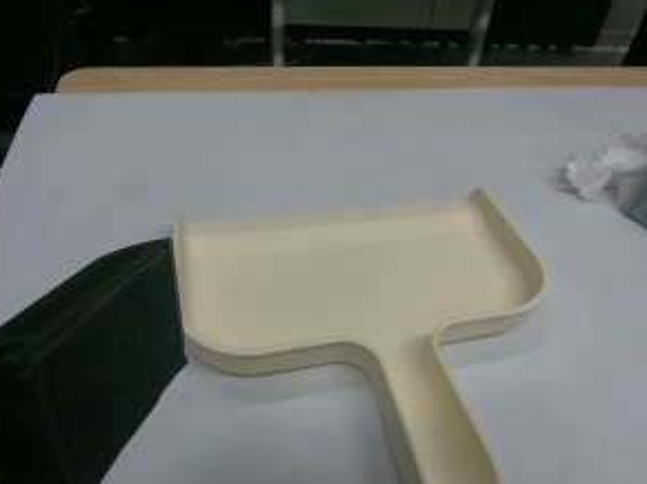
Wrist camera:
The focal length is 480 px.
Depth reading at the dustpan at [356, 274]? A rough figure will do. Say it as you would aloud. -> Twenty-five centimetres.
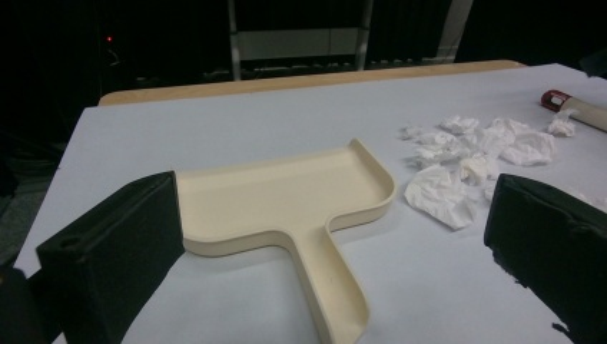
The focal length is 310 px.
Depth reading at the dustpan at [287, 205]? A rough figure will do. Say it as you would aloud. -> Twenty-five centimetres.
